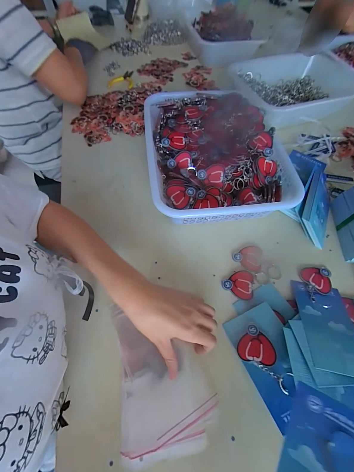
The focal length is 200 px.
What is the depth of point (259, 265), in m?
0.367
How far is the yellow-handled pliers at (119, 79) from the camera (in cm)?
65.5
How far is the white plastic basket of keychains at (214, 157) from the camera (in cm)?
43.6
